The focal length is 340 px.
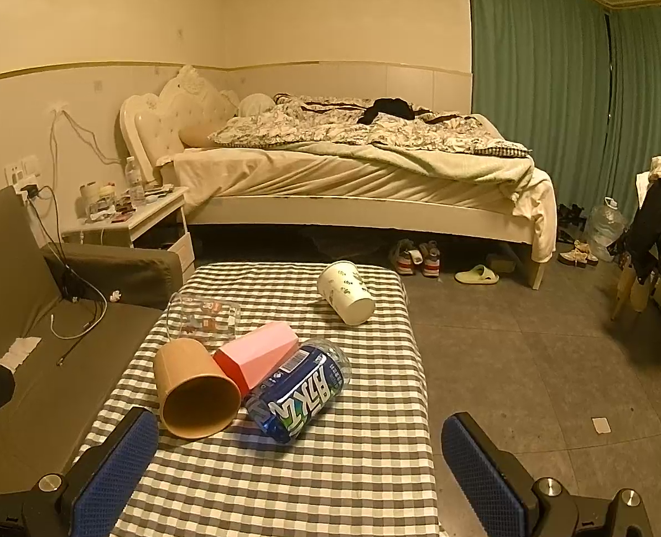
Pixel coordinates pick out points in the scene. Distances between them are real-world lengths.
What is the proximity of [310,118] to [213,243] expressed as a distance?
96.4 cm

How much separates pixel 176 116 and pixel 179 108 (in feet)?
0.288

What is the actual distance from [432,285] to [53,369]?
61.29 inches

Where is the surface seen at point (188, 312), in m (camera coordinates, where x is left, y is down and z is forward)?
(0.190, 0.056, 0.427)

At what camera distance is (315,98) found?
2305 mm

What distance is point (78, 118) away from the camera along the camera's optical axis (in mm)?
1086

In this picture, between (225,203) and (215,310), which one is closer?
(215,310)

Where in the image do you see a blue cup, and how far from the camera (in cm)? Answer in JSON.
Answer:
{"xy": [298, 390], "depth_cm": 31.2}

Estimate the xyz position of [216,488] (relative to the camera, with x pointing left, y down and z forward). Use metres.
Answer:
(0.109, 0.212, 0.267)

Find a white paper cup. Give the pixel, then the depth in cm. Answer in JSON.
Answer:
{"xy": [346, 293], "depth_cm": 49.0}

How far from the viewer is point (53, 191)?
100.7 cm

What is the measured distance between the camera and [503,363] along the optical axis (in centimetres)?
113.0

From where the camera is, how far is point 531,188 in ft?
4.522

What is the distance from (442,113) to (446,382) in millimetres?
1789

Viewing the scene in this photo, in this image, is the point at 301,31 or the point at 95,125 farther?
the point at 301,31

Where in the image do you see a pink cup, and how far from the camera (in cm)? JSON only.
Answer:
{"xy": [258, 354], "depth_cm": 36.9}

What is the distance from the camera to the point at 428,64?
244.4 centimetres

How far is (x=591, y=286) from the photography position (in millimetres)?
1666

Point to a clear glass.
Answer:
[205, 318]

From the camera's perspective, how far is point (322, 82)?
261.7 cm

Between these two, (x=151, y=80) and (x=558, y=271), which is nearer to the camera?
(x=151, y=80)

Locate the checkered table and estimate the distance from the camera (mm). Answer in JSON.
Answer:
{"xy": [268, 505], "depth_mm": 256}

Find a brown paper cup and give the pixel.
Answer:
[193,390]
